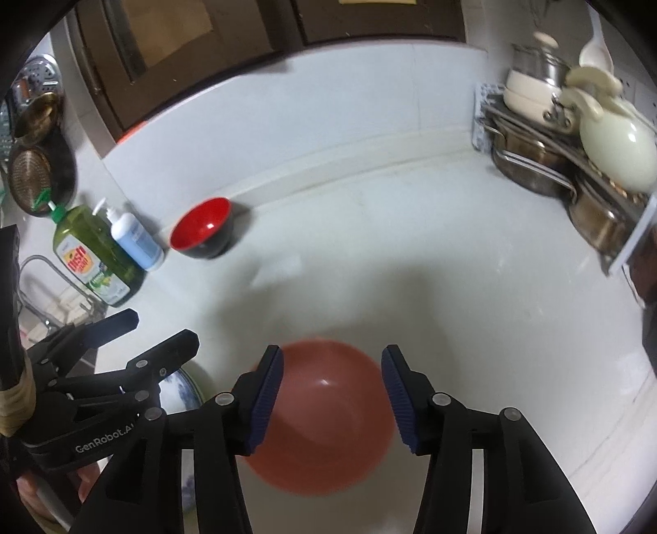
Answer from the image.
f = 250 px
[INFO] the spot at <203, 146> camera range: 337 millimeters.
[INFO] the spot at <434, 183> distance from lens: 390 millimeters.
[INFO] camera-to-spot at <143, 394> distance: 75 millimeters.
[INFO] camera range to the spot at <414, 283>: 288 millimeters.
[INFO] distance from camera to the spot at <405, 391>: 82 millimeters.
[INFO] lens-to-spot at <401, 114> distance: 377 millimeters.
